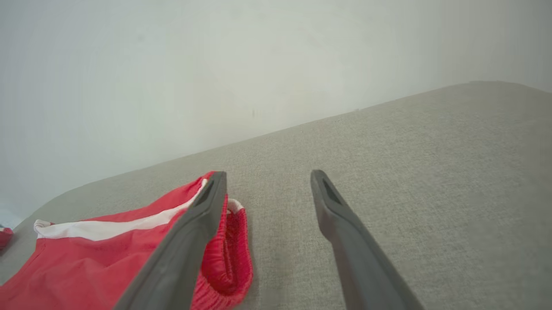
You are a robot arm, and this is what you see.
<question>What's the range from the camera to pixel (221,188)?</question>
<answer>about 10.2 centimeters</answer>
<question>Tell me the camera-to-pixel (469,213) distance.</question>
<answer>about 16.3 centimeters</answer>
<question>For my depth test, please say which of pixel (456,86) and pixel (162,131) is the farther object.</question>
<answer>pixel (162,131)</answer>
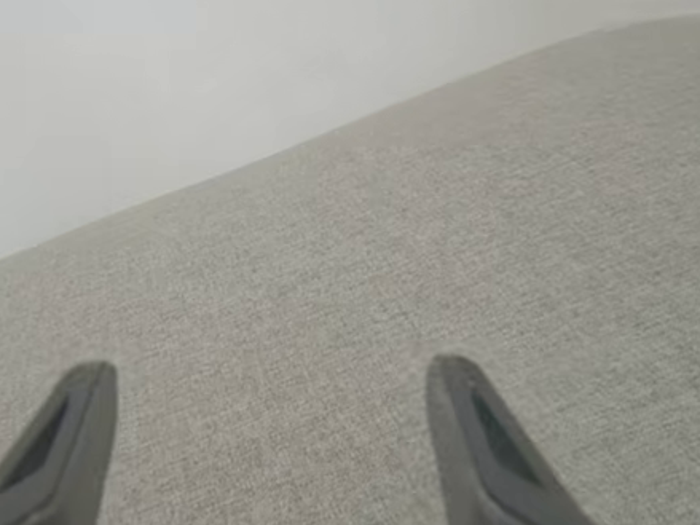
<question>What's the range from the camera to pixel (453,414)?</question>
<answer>about 10.0 centimeters</answer>
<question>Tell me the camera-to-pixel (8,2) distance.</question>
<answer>about 49.2 centimeters</answer>
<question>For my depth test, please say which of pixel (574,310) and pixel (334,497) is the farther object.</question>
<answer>pixel (574,310)</answer>
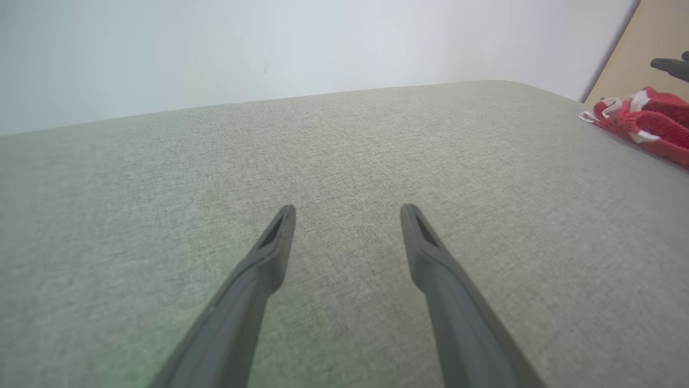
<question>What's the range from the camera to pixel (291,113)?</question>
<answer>about 23.4 centimeters</answer>
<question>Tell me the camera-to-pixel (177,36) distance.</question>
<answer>about 35.7 centimeters</answer>
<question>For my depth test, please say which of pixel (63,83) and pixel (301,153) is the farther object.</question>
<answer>pixel (63,83)</answer>
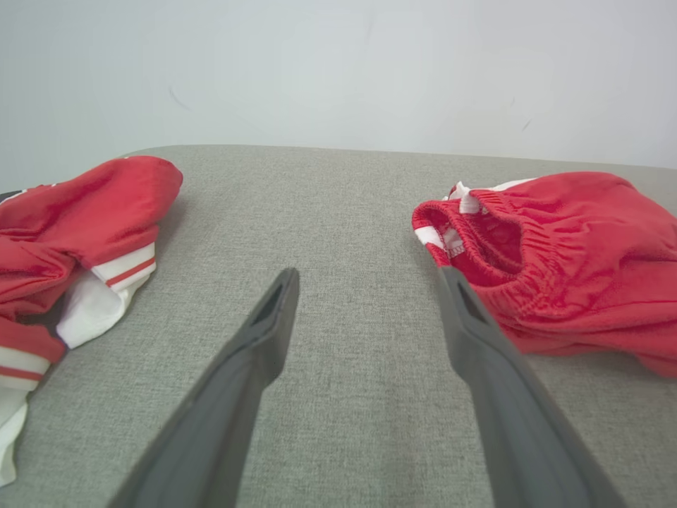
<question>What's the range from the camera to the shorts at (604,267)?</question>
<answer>about 15.9 centimeters</answer>
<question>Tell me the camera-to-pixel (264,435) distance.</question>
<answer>about 15.6 centimeters</answer>
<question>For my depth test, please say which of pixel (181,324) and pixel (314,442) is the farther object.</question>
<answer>pixel (181,324)</answer>
